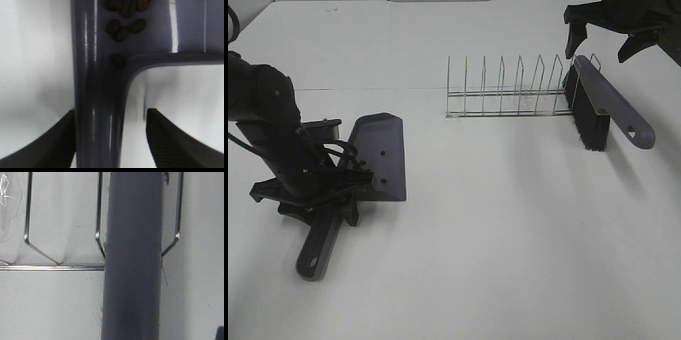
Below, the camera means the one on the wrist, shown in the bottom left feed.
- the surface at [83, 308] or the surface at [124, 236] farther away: The surface at [83, 308].
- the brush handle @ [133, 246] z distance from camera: 16.7 centimeters.
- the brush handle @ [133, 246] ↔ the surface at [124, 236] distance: 0.7 centimeters.
